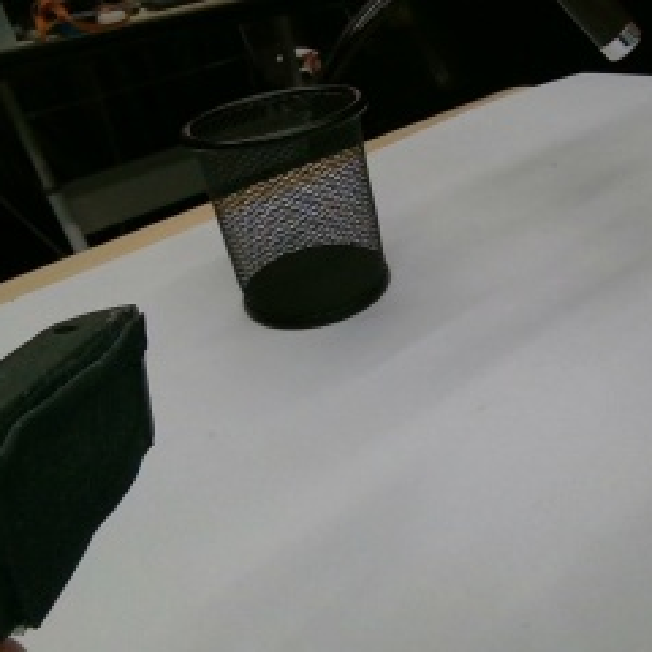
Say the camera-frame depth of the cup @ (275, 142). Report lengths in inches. It's roughly 9.9in from the lens.
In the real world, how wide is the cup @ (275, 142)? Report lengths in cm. Just about 7.5cm.
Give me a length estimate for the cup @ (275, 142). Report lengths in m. I'd put the cup @ (275, 142) at 0.122m.
